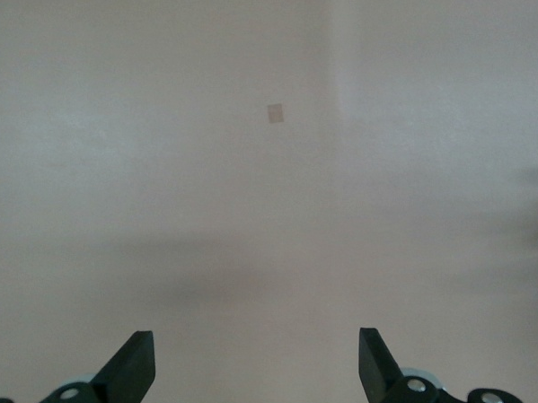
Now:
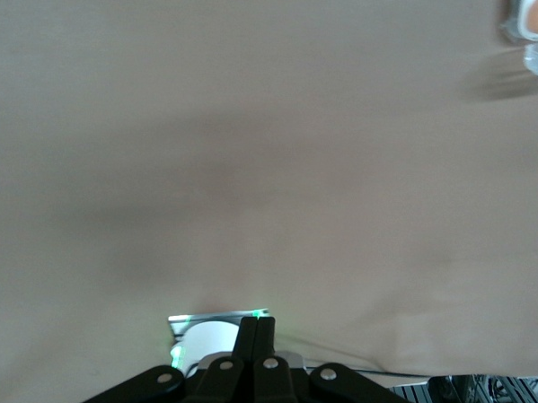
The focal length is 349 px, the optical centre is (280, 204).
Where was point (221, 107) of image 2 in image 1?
[336, 269]
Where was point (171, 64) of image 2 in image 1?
[304, 232]
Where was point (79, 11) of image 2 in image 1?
[244, 187]
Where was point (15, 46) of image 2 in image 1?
[187, 204]
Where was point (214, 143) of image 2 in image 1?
[323, 298]
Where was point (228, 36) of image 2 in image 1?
[353, 218]
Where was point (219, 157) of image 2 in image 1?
[325, 311]
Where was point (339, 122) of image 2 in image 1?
[434, 295]
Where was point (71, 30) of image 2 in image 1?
[233, 199]
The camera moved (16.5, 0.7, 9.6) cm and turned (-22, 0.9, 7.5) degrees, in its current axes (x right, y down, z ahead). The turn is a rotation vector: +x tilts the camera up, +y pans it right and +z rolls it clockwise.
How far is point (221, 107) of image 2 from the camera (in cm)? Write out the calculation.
Same point in image 1: (336, 269)
Lens distortion: small
Corrected for the turn = (336, 269) rotated by (22, -0.9, -7.5) degrees = (330, 126)
Parallax in x = 330 − 221 = 109 px
Pixels from centre = 330 − 280 = 50 px
Depth = (focal length × move right − pixels from centre × move ahead) ÷ parallax = (349 × 16.5 − 50 × 9.6) ÷ 109 = (5758.5 − 480) ÷ 109 = 5278.5 ÷ 109 = 48.4 cm
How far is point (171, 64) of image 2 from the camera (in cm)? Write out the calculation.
Same point in image 1: (304, 232)
Lens distortion: small
Corrected for the turn = (304, 232) rotated by (22, -0.9, -7.5) degrees = (294, 92)
Parallax in x = 294 − 171 = 123 px
Pixels from centre = 294 − 280 = 14 px
Depth = (focal length × move right − pixels from centre × move ahead) ÷ parallax = (349 × 16.5 − 14 × 9.6) ÷ 123 = (5758.5 − 134.4) ÷ 123 = 5624.1 ÷ 123 = 45.7 cm
